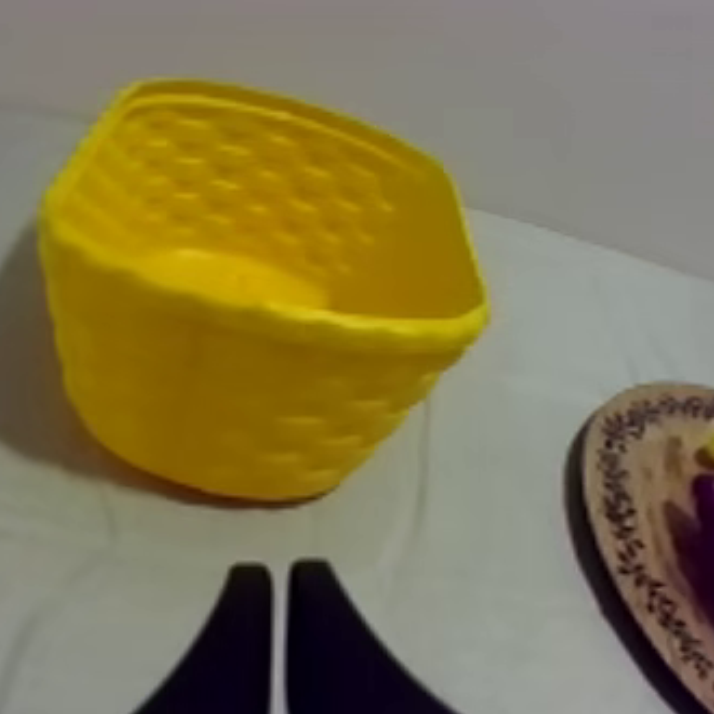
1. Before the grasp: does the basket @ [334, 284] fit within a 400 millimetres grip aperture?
Yes
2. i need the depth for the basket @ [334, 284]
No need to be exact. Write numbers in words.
Five hundred seventeen millimetres
